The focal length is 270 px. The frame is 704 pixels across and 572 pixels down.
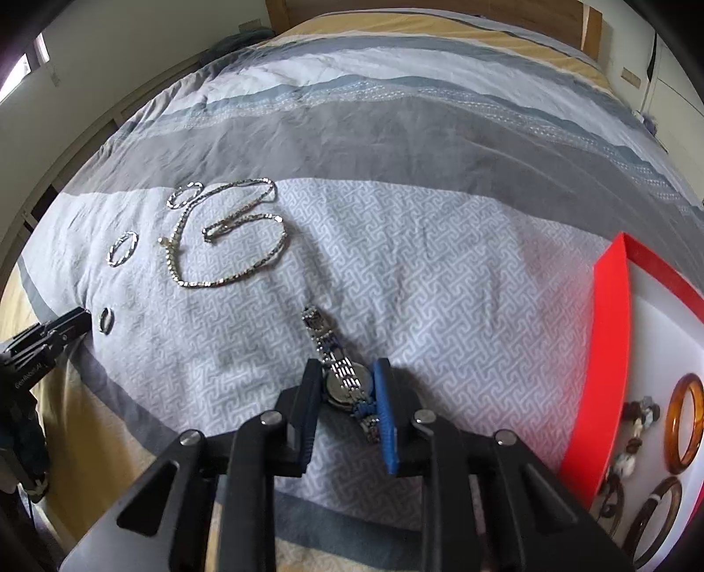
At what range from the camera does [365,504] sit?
0.08 metres

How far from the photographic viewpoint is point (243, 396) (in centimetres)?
11.2

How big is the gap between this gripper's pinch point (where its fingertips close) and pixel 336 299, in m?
0.04

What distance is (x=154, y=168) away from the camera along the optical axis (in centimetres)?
25.8

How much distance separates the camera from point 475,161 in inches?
6.69

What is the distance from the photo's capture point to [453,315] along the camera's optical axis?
0.12 m

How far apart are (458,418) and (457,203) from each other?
122 mm

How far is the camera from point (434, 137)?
19.0cm

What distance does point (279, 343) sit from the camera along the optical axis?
12.3 centimetres

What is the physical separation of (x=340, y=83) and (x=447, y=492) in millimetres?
420

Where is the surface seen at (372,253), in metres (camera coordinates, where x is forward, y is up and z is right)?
(0.140, 0.022, 0.013)

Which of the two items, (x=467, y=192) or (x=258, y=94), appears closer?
(x=467, y=192)

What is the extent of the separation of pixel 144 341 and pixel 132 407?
0.04 metres

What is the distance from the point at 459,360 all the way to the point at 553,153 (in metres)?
0.24

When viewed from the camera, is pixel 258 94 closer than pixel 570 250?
No

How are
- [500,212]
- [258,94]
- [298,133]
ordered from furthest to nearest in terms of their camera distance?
[258,94] → [298,133] → [500,212]

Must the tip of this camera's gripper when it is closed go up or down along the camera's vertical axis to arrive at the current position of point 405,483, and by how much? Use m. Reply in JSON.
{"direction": "down", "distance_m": 0.038}

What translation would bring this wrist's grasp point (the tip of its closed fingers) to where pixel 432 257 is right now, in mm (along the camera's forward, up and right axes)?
(6, 57, 43)

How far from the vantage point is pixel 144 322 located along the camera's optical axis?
0.461 feet

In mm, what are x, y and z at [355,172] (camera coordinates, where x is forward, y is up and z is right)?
(175, 86, 5)

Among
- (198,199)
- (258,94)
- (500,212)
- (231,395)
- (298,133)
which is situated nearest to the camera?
(231,395)

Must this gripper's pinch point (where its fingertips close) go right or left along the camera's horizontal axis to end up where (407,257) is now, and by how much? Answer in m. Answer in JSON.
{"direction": "right", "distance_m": 0.029}

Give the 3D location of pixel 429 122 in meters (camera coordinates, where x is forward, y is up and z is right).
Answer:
(0.204, 0.160, 0.074)

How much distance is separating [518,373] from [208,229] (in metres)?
0.20

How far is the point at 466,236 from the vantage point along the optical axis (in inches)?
5.44

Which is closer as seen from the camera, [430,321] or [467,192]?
[430,321]

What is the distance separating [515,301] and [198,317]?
0.17 m
